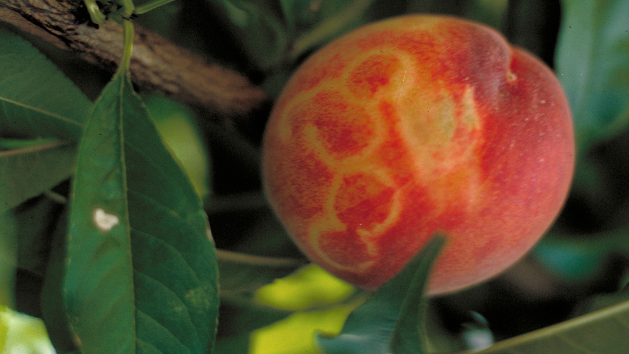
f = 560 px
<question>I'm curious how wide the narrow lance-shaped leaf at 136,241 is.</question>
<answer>1.2 inches</answer>
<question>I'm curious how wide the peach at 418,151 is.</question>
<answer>2.9 inches</answer>
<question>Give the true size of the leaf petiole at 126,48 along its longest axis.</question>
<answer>0.5 inches</answer>
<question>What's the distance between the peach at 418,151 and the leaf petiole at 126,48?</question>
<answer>2.7 inches</answer>
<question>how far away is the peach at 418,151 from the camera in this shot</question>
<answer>4.9 inches</answer>
